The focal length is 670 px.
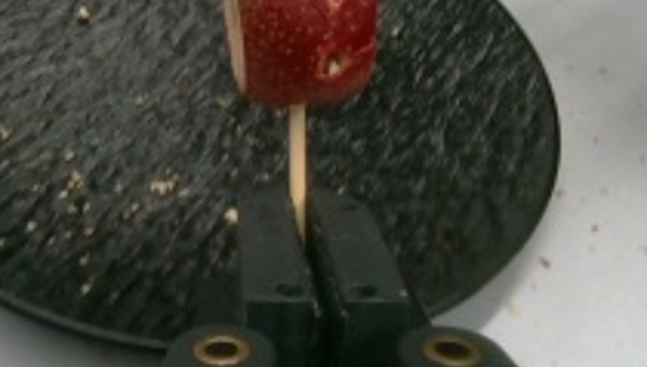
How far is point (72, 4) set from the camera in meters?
0.221

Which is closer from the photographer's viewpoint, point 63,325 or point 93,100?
point 63,325

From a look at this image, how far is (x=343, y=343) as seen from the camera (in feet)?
0.250

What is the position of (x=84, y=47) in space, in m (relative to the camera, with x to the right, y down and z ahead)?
(-0.078, -0.044, 0.210)

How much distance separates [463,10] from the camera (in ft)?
0.809

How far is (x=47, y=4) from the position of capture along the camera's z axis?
217 mm

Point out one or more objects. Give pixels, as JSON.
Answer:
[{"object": "wooden skewer", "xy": [294, 152]}]

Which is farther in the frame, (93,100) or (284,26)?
(93,100)

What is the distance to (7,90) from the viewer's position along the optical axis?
18.8 cm

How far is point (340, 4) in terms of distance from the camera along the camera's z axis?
79 mm

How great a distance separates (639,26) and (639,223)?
0.370 feet

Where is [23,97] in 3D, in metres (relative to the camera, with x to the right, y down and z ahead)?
(-0.089, -0.026, 0.189)

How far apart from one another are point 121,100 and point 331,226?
129 mm

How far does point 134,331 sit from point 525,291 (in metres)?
0.112

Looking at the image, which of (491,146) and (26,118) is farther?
(491,146)

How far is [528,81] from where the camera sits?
223 mm

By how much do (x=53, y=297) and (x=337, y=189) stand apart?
0.085 meters

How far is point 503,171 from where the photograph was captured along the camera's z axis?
19.8 centimetres
